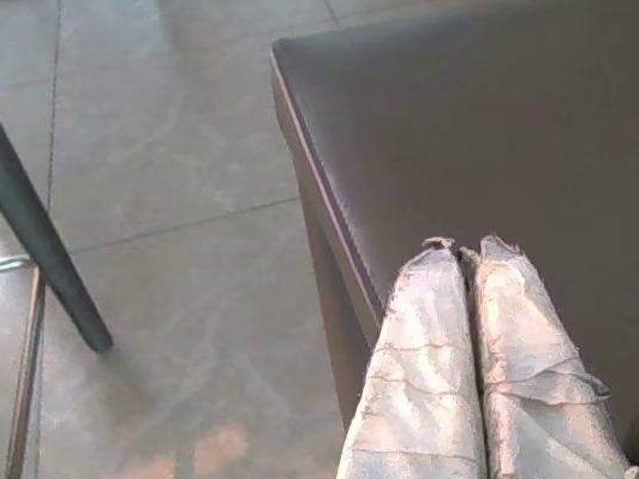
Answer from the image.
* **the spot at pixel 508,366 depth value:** 0.10 m
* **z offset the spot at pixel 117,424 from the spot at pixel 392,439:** 0.90 m
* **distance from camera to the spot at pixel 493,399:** 0.09 m
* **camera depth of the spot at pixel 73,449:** 0.97 m
